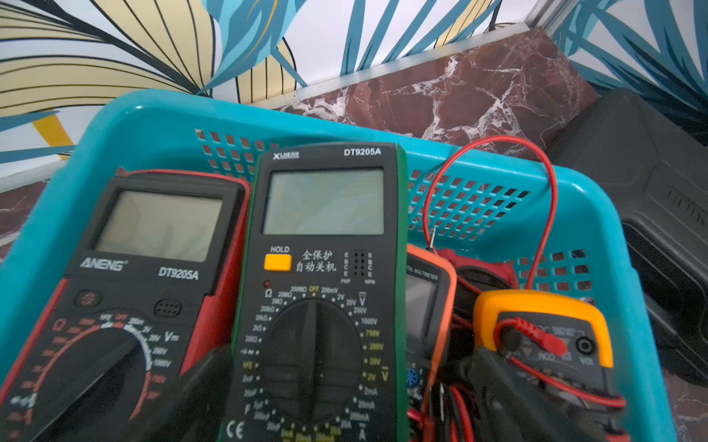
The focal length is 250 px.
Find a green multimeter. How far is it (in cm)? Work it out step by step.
Position in the image: (318, 339)
Edges: (239, 292), (404, 292)
Size in pixels = 404 − 239 = 165 px
Physical size ≈ 7.4 cm
Distance from the camera = focal length × physical size / size in pixels = 250 × 7.4 / 165 = 11.2 cm
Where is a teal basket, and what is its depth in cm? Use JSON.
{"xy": [158, 129], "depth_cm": 17.2}
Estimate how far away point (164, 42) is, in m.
0.226
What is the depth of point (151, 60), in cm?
23.2
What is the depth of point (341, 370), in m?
0.098
